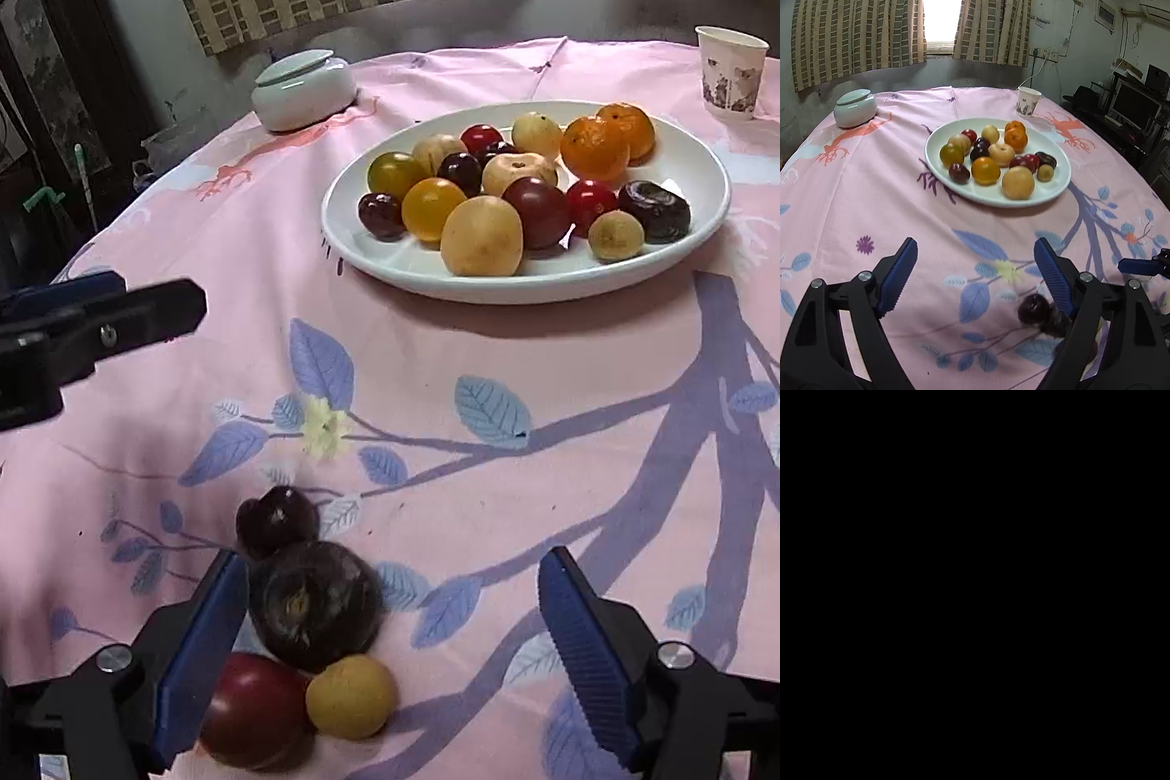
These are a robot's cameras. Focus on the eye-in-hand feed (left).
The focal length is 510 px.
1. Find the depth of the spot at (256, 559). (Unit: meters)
roughly 0.181 meters
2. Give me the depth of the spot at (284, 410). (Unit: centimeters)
roughly 24.3 centimeters
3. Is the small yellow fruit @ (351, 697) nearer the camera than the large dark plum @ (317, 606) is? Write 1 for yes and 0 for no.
1
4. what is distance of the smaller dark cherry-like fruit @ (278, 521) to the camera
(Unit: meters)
roughly 0.179 meters
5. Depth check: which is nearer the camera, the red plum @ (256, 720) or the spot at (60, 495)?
the red plum @ (256, 720)
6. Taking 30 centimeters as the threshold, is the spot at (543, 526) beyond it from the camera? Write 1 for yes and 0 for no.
0
